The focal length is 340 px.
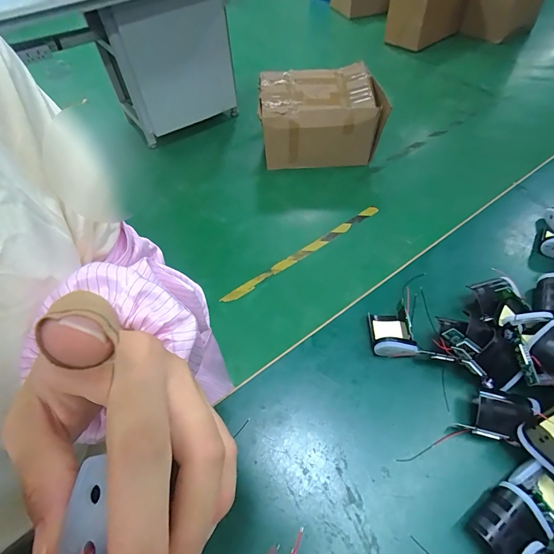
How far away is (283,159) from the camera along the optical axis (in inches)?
63.09

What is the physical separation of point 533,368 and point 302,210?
1.324m

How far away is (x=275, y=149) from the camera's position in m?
1.591

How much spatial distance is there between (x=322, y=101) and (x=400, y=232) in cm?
73.1

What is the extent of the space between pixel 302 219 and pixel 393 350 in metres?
1.223

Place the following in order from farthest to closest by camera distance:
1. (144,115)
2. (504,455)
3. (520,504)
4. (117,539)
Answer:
(144,115), (504,455), (520,504), (117,539)

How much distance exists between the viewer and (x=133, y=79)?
1.650m

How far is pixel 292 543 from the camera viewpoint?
225mm

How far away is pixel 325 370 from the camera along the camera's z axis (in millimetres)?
288

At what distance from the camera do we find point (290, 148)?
1.550m

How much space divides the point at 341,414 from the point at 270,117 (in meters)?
1.514

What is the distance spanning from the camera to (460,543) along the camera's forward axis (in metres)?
0.221

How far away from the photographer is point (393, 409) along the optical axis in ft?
0.880

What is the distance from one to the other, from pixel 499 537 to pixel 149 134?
6.552ft

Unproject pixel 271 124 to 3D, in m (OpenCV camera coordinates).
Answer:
(-0.027, -0.690, 1.519)

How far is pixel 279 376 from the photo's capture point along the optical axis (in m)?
0.287

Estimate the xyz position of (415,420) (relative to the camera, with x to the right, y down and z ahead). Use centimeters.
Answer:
(10.8, 11.2, 26.3)

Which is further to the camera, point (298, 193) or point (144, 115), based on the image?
point (144, 115)

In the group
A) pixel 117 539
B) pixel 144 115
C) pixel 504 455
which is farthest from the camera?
pixel 144 115

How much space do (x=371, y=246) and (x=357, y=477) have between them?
1.151 metres

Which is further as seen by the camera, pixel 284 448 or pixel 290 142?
pixel 290 142

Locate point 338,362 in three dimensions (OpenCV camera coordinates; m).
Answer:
(0.053, 0.074, 0.293)
